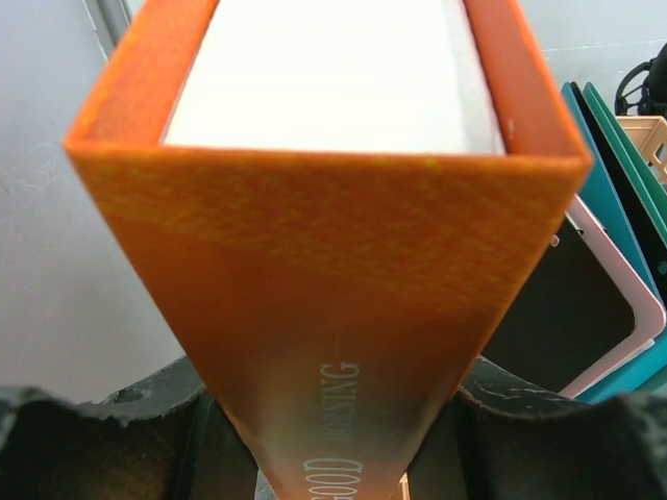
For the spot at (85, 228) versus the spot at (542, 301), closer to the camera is the spot at (542, 301).
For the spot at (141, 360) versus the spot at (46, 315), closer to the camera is the spot at (46, 315).
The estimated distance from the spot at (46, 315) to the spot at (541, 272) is 313 mm.
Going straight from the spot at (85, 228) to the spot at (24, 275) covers 95 mm.
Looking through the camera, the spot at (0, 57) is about 261 mm away.
